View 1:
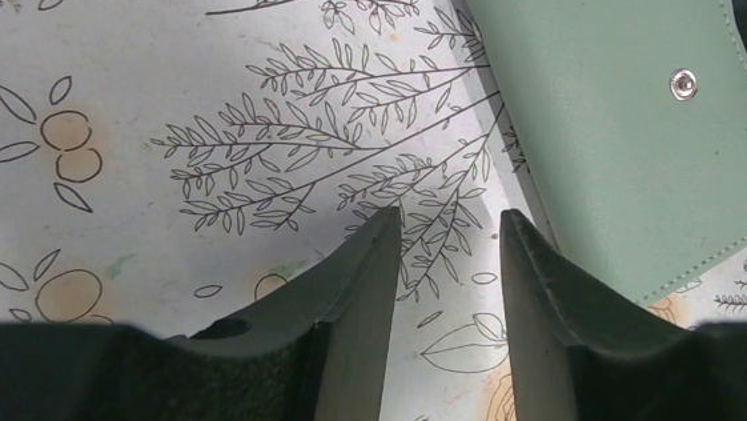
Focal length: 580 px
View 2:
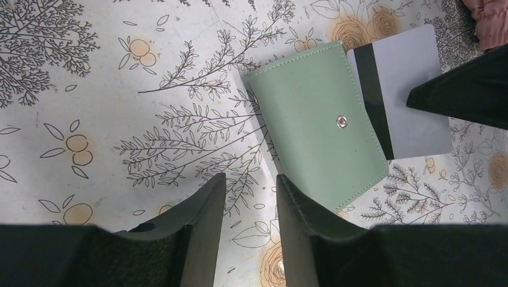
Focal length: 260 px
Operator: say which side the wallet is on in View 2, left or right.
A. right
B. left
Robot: A
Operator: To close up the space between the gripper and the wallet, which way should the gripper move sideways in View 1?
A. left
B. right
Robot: B
